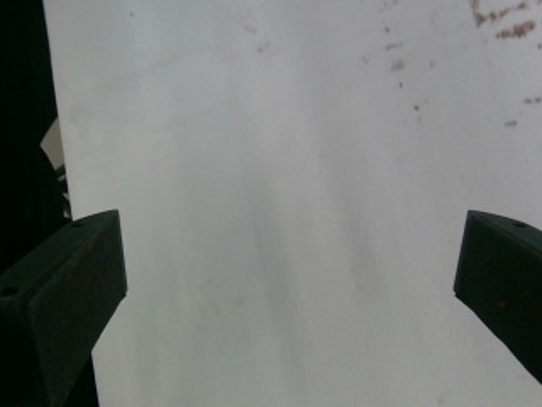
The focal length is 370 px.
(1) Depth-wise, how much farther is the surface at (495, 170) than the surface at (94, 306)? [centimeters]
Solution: 9.3 centimeters
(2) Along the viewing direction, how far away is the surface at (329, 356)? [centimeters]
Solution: 17.3 centimeters
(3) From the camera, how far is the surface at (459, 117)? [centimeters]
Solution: 17.4 centimeters
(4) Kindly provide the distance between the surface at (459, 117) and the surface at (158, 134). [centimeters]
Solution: 15.0 centimeters
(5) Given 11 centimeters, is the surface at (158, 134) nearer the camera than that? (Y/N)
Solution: N
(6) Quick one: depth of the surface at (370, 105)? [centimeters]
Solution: 18.1 centimeters
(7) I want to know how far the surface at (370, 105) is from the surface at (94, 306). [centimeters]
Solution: 15.1 centimeters
